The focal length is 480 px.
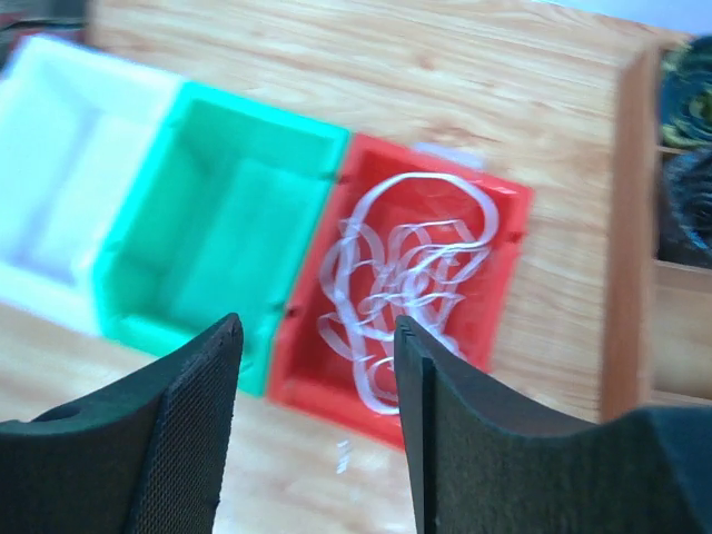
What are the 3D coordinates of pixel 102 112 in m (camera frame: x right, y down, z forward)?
(-0.214, -0.130, 0.392)

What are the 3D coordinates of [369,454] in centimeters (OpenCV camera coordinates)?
(0.9, 13.2, 33.6)

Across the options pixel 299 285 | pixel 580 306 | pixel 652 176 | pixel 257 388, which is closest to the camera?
pixel 299 285

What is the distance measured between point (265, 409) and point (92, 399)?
10.76 inches

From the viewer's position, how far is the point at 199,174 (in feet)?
1.182

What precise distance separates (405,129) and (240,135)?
0.135 metres

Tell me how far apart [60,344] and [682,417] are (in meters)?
0.406

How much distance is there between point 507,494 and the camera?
0.185 ft

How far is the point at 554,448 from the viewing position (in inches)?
1.79

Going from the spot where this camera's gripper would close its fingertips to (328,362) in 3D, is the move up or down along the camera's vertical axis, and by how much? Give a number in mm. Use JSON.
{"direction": "down", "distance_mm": 46}

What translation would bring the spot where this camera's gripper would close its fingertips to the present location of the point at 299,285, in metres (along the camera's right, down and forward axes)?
(-0.022, -0.008, 0.135)

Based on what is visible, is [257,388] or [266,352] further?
[257,388]

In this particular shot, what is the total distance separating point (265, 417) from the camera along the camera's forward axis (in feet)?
1.121

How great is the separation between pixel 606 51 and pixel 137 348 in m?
0.442

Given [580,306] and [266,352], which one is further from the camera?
[580,306]

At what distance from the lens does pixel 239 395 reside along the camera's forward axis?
0.345m

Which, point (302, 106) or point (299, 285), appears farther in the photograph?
point (302, 106)

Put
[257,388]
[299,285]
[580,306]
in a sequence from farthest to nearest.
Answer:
1. [580,306]
2. [257,388]
3. [299,285]

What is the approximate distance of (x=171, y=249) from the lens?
35.5 centimetres

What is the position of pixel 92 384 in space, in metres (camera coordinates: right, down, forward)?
(-0.196, 0.087, 0.346)

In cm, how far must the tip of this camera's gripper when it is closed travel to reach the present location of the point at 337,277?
15.6

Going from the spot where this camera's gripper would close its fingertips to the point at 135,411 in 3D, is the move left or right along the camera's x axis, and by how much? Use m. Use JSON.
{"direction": "left", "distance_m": 0.023}

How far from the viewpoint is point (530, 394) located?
34.6 cm

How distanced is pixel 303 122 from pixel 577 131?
231 millimetres

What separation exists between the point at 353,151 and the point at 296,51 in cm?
16.4

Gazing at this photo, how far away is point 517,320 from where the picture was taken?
0.358 metres

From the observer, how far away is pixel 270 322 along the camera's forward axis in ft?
0.916
